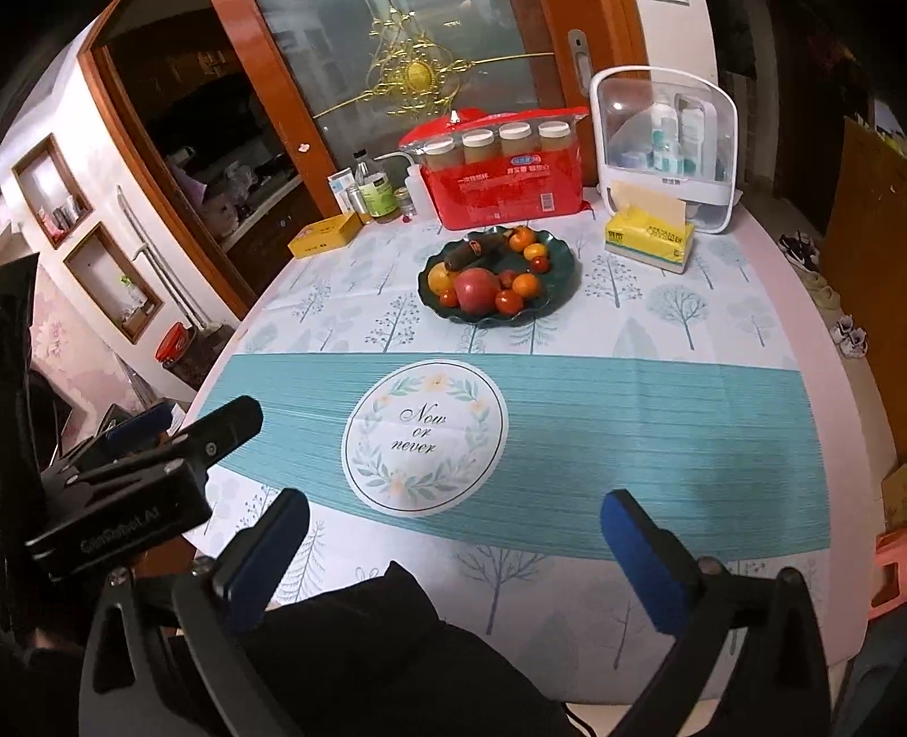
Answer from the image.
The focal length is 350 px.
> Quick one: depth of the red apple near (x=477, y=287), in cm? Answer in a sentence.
The camera is separated from the red apple near (x=477, y=287) by 42.4 centimeters.
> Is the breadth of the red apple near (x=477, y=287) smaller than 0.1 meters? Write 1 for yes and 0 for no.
1
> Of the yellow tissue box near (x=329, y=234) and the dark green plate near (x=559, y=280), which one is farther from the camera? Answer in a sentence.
Between the dark green plate near (x=559, y=280) and the yellow tissue box near (x=329, y=234), the greater distance from the camera belongs to the yellow tissue box.
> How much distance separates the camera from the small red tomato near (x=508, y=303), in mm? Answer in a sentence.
The camera sees the small red tomato near (x=508, y=303) at a depth of 418 millimeters.
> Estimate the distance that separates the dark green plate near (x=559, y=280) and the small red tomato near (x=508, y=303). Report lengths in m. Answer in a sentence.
Between the dark green plate near (x=559, y=280) and the small red tomato near (x=508, y=303), the distance is 0.099 meters.
